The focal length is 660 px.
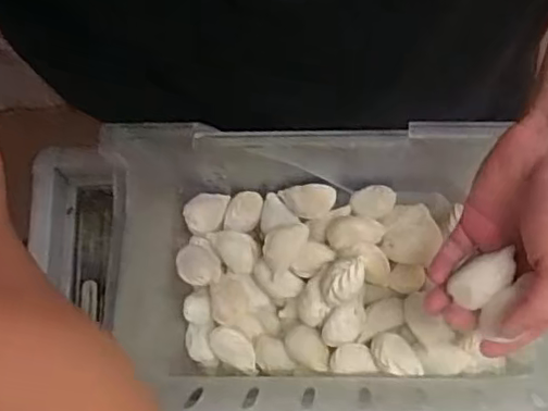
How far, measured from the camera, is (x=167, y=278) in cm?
56.2

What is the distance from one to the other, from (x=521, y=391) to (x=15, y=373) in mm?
326

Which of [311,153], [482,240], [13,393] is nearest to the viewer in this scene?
[13,393]

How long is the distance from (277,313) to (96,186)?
245mm

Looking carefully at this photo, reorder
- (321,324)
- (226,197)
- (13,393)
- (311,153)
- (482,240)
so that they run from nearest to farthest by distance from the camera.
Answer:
(13,393), (482,240), (311,153), (321,324), (226,197)

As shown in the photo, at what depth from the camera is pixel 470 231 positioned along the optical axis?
438mm

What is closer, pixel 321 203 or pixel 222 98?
pixel 222 98

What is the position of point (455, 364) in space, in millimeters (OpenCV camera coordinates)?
(147, 129, 518)

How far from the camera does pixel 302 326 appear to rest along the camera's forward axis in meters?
0.555

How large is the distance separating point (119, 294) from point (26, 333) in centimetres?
13.9

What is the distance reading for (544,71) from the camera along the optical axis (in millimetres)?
402

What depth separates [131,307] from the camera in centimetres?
49.0

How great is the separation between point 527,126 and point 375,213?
18.9 centimetres

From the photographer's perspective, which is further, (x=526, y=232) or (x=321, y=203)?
(x=321, y=203)

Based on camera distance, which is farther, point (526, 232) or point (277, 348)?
point (277, 348)

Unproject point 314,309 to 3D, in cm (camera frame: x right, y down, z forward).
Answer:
(3.4, 8.6, 54.3)

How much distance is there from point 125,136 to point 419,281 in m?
0.257

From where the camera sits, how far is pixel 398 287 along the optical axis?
1.775 ft

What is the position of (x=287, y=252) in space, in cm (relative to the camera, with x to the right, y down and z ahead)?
(1.2, 3.9, 55.0)

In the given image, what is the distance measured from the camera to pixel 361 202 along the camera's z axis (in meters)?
0.560

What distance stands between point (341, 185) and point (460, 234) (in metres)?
0.141

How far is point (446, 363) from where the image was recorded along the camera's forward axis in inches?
20.37

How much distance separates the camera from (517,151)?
39.2 centimetres
